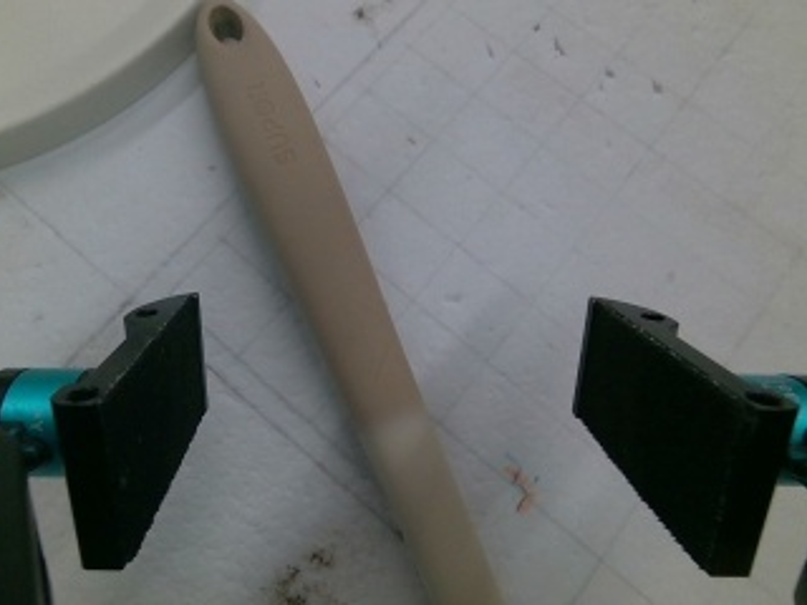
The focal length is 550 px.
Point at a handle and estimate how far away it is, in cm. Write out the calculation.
Location: (266, 119)
Edge pixels: (310, 321), (380, 291)
Span in the image = √((380 − 310)² + (321 − 291)²) = 76 px
Actual span ≈ 1.7 cm
Depth = focal length × actual span ÷ span in the image = 550 × 1.7 ÷ 76 = 12.3 cm
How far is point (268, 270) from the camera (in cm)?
14.0
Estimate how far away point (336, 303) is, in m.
0.125
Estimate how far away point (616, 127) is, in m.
0.155
